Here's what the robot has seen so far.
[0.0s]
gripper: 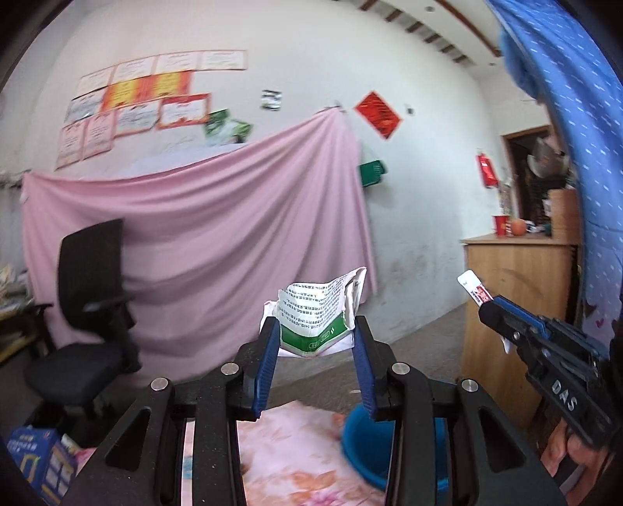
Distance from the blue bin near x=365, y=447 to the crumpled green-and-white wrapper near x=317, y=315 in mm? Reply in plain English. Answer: The segment joining the crumpled green-and-white wrapper near x=317, y=315 and the blue bin near x=365, y=447 has a length of 410 millimetres.
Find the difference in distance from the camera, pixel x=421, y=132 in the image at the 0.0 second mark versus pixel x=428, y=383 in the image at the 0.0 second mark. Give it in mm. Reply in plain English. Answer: The extra depth of pixel x=421, y=132 in the image at the 0.0 second mark over pixel x=428, y=383 in the image at the 0.0 second mark is 1516 millimetres.
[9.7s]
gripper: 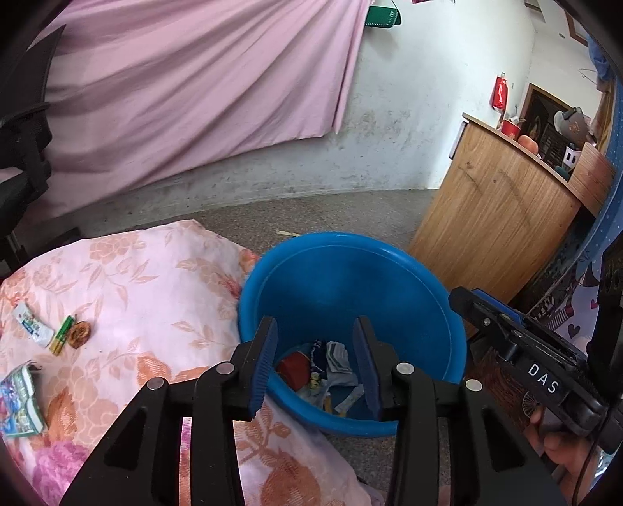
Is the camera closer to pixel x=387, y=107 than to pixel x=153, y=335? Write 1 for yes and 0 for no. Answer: 0
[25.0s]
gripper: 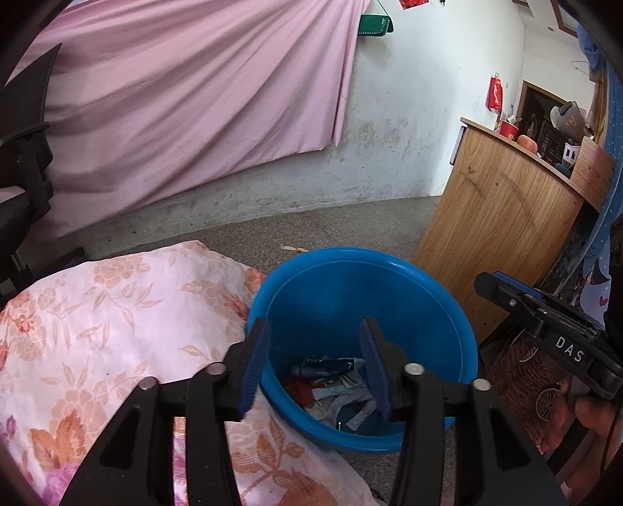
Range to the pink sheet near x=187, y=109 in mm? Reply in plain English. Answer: The camera's distance to the pink sheet near x=187, y=109 comes out to 636 millimetres.
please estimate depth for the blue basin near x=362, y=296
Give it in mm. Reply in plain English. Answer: Measured from the camera, the blue basin near x=362, y=296 is 360 millimetres away.
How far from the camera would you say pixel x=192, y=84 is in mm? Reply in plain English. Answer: The range from the camera to pixel x=192, y=84 is 584 millimetres.
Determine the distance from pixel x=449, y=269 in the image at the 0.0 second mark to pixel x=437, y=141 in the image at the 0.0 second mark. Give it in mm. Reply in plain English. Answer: The real-world distance between pixel x=449, y=269 in the image at the 0.0 second mark and pixel x=437, y=141 in the image at the 0.0 second mark is approximately 1104 millimetres.
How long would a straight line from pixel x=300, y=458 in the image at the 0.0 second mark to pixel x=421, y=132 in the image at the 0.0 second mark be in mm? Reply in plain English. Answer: The estimated distance from pixel x=421, y=132 in the image at the 0.0 second mark to pixel x=300, y=458 in the image at the 0.0 second mark is 2079 millimetres.
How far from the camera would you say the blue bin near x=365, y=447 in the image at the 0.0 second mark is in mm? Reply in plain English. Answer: Seen from the camera, the blue bin near x=365, y=447 in the image at the 0.0 second mark lies at a depth of 347 millimetres.
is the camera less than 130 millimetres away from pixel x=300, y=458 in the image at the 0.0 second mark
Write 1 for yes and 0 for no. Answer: 0
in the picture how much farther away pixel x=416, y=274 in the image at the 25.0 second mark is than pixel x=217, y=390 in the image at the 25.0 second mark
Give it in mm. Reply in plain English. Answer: With pixel x=217, y=390 in the image at the 25.0 second mark set to zero depth, pixel x=416, y=274 in the image at the 25.0 second mark sits at 253 millimetres.
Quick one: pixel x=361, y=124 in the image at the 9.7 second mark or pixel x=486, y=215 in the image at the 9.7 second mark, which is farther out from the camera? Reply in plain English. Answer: Of pixel x=486, y=215 in the image at the 9.7 second mark and pixel x=361, y=124 in the image at the 9.7 second mark, the one sitting further away is pixel x=361, y=124 in the image at the 9.7 second mark.
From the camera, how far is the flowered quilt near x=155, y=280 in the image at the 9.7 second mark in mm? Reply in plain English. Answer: The estimated depth of the flowered quilt near x=155, y=280 in the image at the 9.7 second mark from the camera is 180 millimetres.
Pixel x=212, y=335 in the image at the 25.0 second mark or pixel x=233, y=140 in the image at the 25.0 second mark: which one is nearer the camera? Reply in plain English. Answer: Of pixel x=233, y=140 in the image at the 25.0 second mark and pixel x=212, y=335 in the image at the 25.0 second mark, the one nearer the lens is pixel x=212, y=335 in the image at the 25.0 second mark.
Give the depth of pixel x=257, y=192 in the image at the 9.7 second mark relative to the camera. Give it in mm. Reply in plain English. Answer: Relative to the camera, pixel x=257, y=192 in the image at the 9.7 second mark sits at a depth of 1133 millimetres.
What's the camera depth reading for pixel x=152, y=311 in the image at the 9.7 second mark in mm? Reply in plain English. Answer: From the look of it, pixel x=152, y=311 in the image at the 9.7 second mark is 157 millimetres from the camera.
